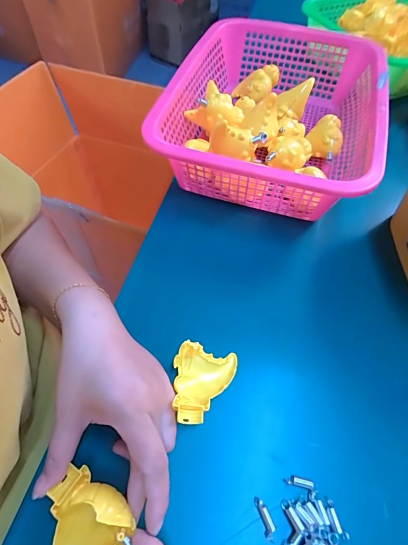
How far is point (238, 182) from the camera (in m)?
0.386
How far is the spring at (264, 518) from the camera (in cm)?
23.4
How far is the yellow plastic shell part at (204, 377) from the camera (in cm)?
27.5
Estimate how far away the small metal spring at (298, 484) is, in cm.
24.7
